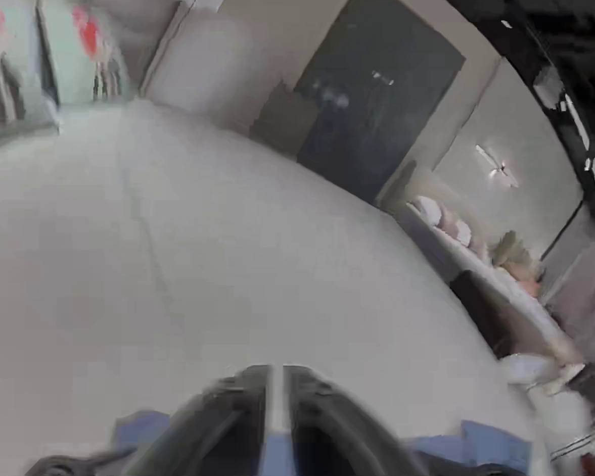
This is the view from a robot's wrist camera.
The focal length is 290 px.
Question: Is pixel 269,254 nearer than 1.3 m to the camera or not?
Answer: Yep

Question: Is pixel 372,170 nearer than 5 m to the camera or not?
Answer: Yep

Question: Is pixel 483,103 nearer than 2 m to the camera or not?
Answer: Nope

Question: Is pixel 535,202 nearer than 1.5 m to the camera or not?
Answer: Nope

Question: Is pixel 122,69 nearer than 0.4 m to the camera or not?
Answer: Nope

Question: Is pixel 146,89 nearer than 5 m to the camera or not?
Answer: Yep

